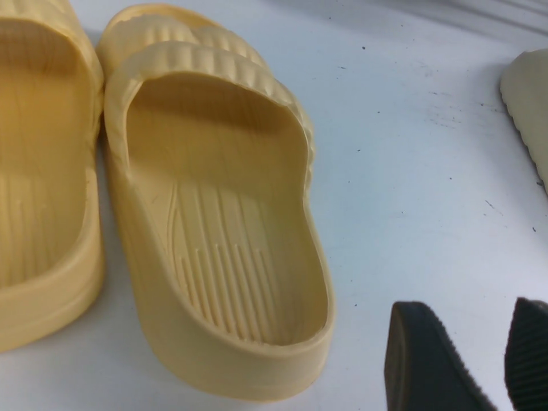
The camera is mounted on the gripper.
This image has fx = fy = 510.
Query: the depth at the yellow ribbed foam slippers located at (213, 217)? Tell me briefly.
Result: Somewhere near 25.0 centimetres.
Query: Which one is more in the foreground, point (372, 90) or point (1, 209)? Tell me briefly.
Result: Point (1, 209) is nearer the lens.
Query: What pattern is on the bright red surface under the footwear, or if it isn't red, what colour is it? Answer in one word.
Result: White
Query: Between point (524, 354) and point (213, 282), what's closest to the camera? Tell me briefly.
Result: Point (524, 354) is in front.
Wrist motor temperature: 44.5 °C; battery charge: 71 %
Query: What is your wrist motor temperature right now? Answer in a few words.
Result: 44.5 °C
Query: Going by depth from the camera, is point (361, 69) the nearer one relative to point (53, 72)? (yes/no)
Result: No
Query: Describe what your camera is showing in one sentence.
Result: Pale yellow slip-on shoes with ribbed insoles sit on a scuffed whitish surface, with two dark gripper fingertips at the lower right and part of a pale object at the right edge.
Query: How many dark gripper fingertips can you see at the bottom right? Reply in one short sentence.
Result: I can see two dark gripper fingertips.
